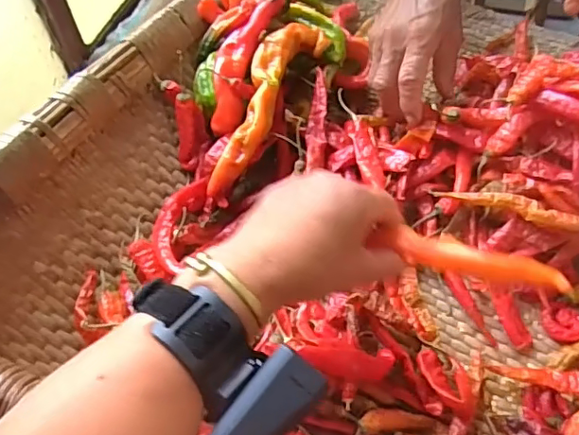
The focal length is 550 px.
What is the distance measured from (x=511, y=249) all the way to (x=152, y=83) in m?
0.332

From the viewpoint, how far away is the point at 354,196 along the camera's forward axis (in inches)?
12.52

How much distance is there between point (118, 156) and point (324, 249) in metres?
0.234

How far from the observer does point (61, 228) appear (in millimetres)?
419

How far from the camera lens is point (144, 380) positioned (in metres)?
0.251

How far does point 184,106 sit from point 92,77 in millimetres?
80

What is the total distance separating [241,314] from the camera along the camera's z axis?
0.282 metres

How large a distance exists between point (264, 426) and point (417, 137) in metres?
0.288

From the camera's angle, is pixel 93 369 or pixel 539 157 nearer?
pixel 93 369

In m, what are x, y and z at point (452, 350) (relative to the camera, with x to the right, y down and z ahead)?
(0.123, 0.100, 0.415)

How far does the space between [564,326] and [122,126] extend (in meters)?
0.389

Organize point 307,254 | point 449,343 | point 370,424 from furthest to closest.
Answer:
point 449,343 → point 370,424 → point 307,254

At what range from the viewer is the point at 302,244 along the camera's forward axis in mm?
302

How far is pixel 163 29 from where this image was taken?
0.500 meters

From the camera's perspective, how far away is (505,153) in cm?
44.2

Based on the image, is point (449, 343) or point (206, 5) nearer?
point (449, 343)

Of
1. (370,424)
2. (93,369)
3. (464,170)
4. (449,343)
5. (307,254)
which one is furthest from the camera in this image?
(464,170)

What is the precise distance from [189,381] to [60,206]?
0.221 m

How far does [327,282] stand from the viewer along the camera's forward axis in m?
0.311

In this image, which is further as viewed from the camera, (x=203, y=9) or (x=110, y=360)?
(x=203, y=9)

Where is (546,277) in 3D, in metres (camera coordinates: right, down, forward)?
(0.146, 0.034, 0.313)

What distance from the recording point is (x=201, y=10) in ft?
1.717

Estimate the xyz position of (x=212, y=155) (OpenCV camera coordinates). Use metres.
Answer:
(-0.066, -0.053, 0.471)
